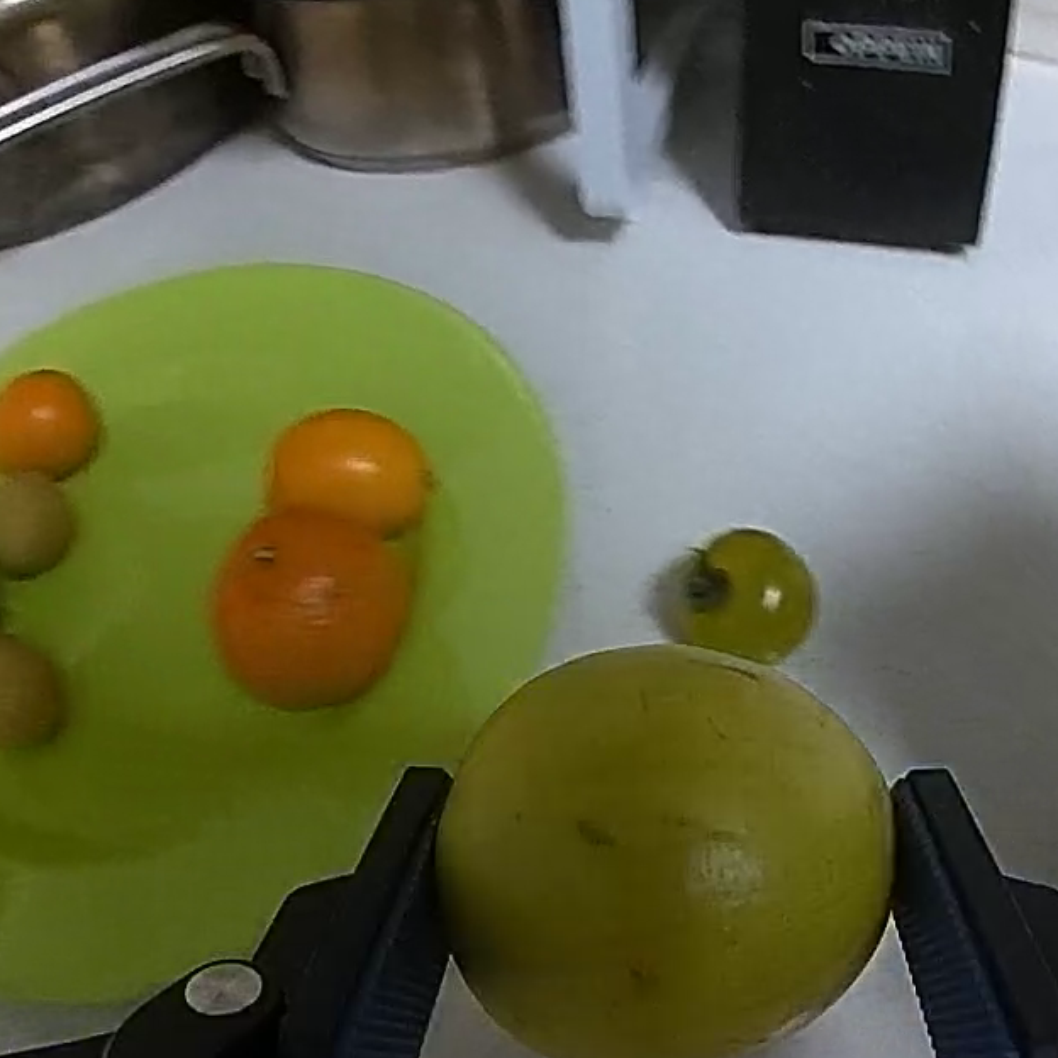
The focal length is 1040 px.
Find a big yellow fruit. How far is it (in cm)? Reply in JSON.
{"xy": [663, 862], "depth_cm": 9.2}
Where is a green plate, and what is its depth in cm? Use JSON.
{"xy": [116, 855], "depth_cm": 18.7}
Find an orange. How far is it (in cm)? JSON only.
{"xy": [314, 594], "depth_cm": 19.6}
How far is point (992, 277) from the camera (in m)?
0.32
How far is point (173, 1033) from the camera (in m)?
0.07
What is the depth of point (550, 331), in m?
0.30
